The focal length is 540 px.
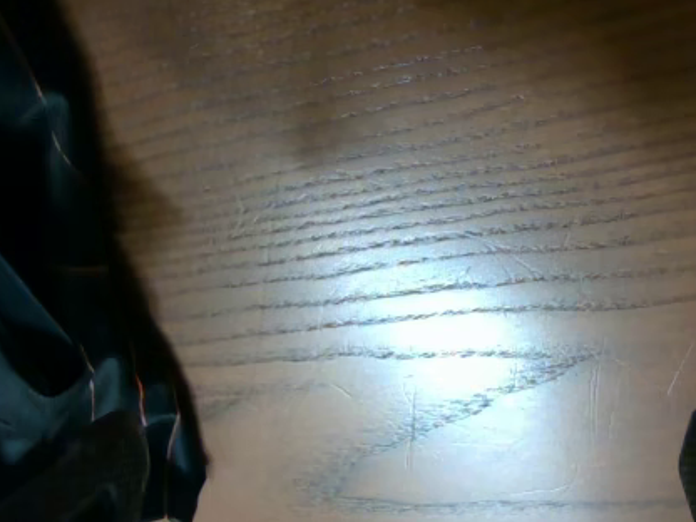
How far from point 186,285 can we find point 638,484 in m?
0.160

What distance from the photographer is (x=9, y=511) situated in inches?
2.76

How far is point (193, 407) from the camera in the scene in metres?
0.191

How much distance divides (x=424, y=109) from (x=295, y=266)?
0.059m

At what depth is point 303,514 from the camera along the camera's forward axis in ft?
0.670

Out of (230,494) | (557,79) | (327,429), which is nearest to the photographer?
(557,79)

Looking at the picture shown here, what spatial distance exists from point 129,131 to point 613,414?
16.5 centimetres

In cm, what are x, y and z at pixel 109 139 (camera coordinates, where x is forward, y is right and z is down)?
(15.6, -6.5, -3.3)

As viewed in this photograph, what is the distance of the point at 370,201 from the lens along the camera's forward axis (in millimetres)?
149

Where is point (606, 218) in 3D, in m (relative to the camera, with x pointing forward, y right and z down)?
(0.138, 0.069, -0.011)

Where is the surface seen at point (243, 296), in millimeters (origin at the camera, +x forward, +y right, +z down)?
(169, -31, 11)

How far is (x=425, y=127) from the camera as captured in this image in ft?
0.452

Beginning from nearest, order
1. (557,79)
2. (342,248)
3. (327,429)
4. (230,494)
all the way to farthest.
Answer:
(557,79) → (342,248) → (327,429) → (230,494)

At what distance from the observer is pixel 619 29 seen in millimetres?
119

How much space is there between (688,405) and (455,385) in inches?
2.84

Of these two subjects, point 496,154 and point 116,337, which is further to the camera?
point 116,337

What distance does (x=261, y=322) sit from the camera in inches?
6.76

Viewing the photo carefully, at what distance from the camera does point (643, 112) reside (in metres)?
0.126

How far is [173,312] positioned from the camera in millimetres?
176

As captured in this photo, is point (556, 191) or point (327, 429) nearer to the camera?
point (556, 191)

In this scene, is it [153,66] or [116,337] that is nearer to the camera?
[153,66]

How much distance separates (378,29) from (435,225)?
0.052 meters
